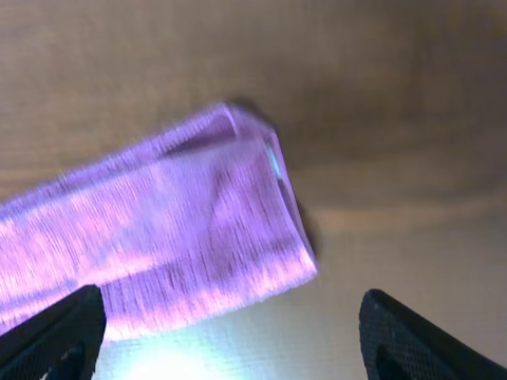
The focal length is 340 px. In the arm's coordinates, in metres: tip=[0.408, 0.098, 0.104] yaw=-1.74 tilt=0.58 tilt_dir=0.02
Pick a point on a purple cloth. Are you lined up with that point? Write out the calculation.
Purple cloth: at (165, 225)
Where the gripper would land: (251, 277)
Error right in the image: about -0.046 m
Error up in the image: about 0.028 m
Image right, in the arm's axes = (cos(yaw), sin(yaw)) = (cos(-1.74), sin(-1.74)) = (-0.168, -0.986)
Image up, in the arm's axes = (-sin(yaw), cos(yaw)) = (0.986, -0.168)
Move = error right * image right + error up * image up = -0.046 * (-0.168, -0.986) + 0.028 * (0.986, -0.168) = (0.035, 0.041) m
Goal = tip + move = (0.408, 0.098) + (0.035, 0.041) = (0.443, 0.139) m
Length of the move = sqrt(0.035^2 + 0.041^2) = 0.054 m
Lined up (within 0.02 m)? 0.054 >= 0.02, so no
